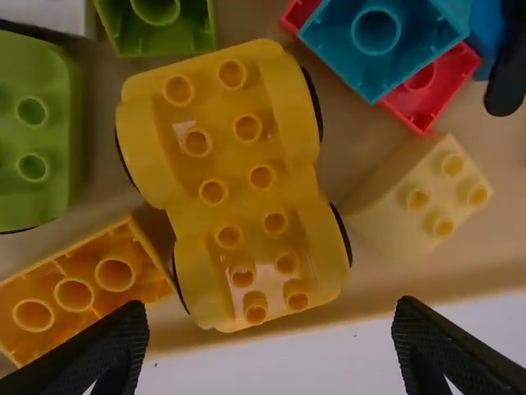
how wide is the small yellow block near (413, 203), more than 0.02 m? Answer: Yes.
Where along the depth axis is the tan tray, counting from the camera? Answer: 0.150 m.
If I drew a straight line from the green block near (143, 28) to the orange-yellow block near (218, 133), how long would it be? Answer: 0.042 m.
